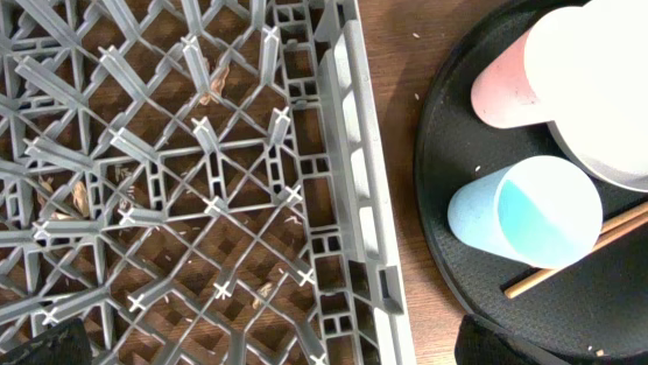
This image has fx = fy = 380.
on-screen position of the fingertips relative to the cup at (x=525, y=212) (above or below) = below
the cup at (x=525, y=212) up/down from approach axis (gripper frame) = down 7.1 cm
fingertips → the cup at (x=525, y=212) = 29.9 cm
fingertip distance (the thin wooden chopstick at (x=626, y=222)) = 40.7 cm
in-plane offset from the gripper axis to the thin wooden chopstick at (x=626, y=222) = right 32.2 cm; down 9.4 cm
